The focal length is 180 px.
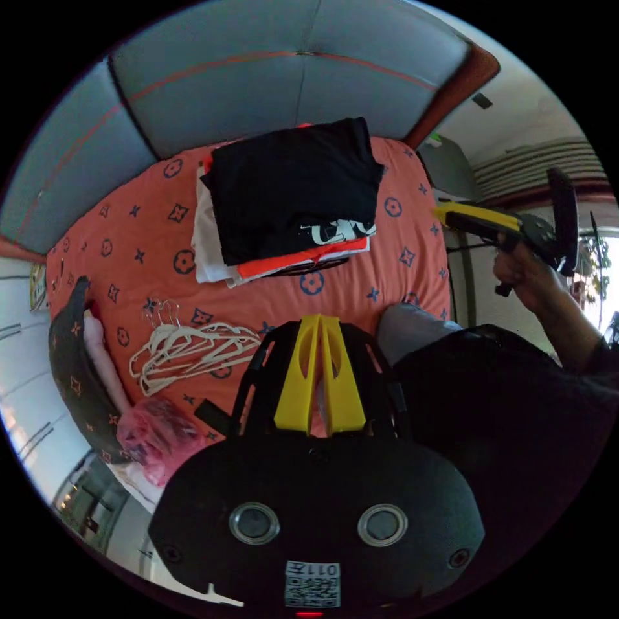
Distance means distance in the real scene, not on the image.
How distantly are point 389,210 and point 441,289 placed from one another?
14.72 inches

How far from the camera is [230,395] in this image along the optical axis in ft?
1.737

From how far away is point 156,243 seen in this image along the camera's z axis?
0.435 m

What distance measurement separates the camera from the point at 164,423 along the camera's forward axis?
419 mm

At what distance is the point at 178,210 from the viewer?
1.417ft

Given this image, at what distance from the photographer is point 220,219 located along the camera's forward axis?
29.2 cm

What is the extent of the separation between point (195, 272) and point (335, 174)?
450 millimetres

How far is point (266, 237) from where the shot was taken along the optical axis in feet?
1.038

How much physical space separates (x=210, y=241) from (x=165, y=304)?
29.9cm

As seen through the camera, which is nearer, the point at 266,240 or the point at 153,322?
the point at 266,240

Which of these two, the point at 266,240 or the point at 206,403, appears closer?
the point at 266,240

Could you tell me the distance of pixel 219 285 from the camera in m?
0.487

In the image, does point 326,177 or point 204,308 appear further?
point 204,308

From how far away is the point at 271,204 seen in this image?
0.936 ft

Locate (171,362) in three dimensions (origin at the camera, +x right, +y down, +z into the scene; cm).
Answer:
(-45.4, 16.9, 48.3)

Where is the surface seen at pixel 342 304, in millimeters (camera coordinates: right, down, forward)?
(105, -16, 565)

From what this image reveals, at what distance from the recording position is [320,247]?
0.368 metres

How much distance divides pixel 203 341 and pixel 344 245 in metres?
0.472

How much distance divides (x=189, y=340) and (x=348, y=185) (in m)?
0.577

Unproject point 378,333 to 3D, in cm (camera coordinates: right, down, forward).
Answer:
(23.2, 8.1, 58.4)

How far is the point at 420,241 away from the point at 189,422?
1.095 m
